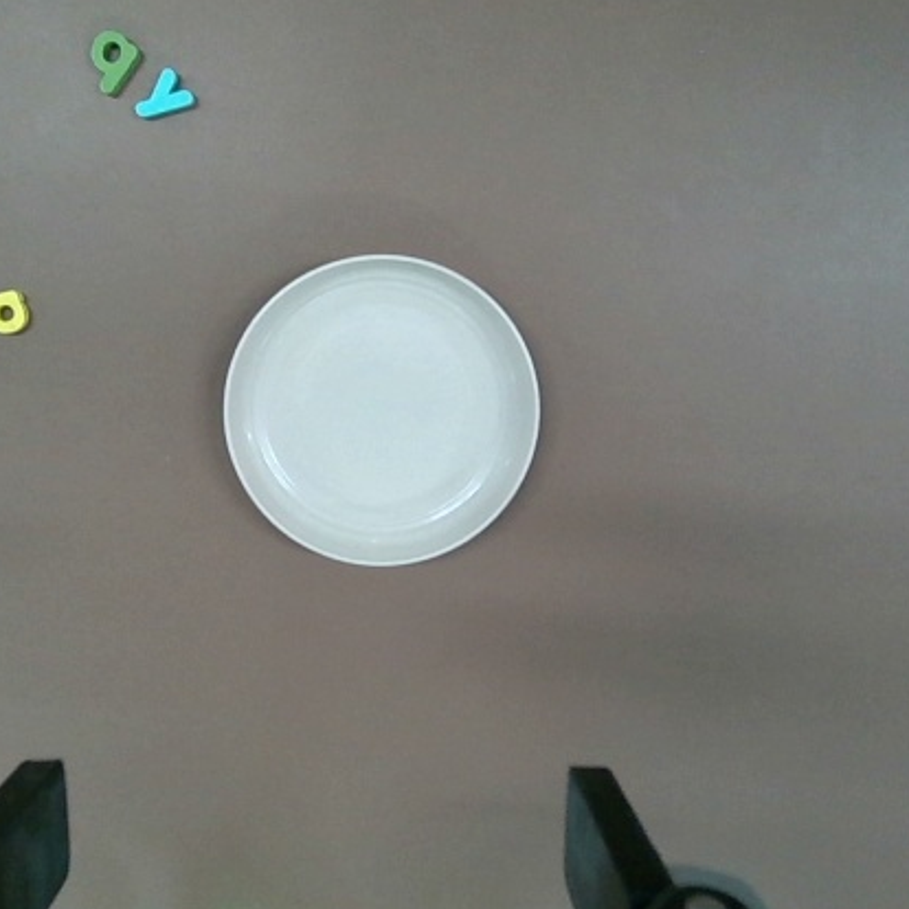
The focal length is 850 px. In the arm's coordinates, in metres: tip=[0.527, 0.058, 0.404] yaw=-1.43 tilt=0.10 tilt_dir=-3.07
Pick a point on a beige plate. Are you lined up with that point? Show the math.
Beige plate: at (383, 409)
Spot straight below the gripper: (362, 432)
Error right in the image ≈ 0.013 m
Error up in the image ≈ 0.015 m
Image right, in the arm's axes = (cos(yaw), sin(yaw)) = (cos(-1.43), sin(-1.43)) = (0.140, -0.990)
Image up, in the arm's axes = (-sin(yaw), cos(yaw)) = (0.990, 0.140)
Move = error right × image right + error up × image up = 0.013 × (0.140, -0.990) + 0.015 × (0.990, 0.140) = (0.017, -0.011) m
Target = tip + move = (0.527, 0.058) + (0.017, -0.011) = (0.544, 0.047) m
Distance to move = √(0.017² + (-0.011)²) = 0.02025 m
Lined up (within 0.02 m)? 0.02025 ≥ 0.02, so no
